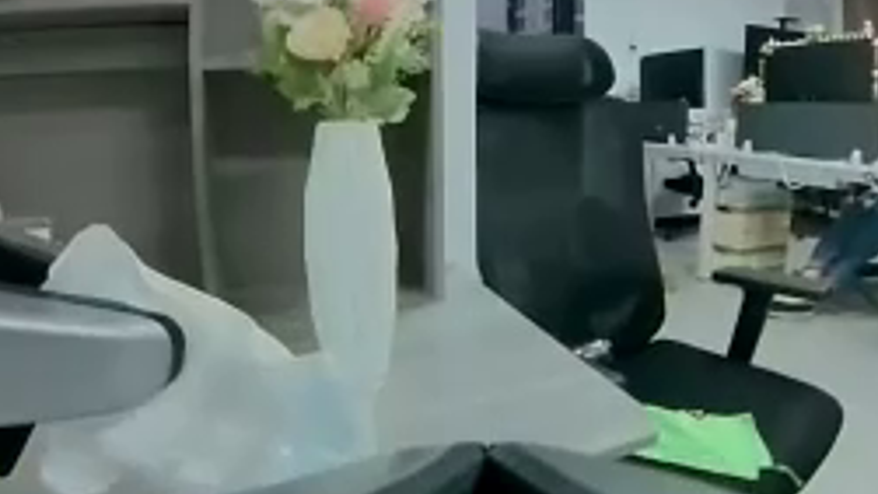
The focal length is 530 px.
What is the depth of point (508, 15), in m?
4.158
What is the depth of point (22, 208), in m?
0.517
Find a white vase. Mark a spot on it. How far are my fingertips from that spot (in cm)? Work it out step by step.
Where the fingertips would meet: at (449, 447), depth ≈ 10.7 cm
White vase: at (351, 194), depth ≈ 39.0 cm
Forward = object depth − fingertip depth = 39.0 − 10.7 = 28.3 cm
Right of the fingertips ≈ -9.1 cm
Down from the fingertips ≈ -5.6 cm
Distance = √(forward² + right² + down²) = √(28.3² + (-9.1)² + (-5.6)²) = 30.2 cm
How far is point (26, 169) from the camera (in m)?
0.514
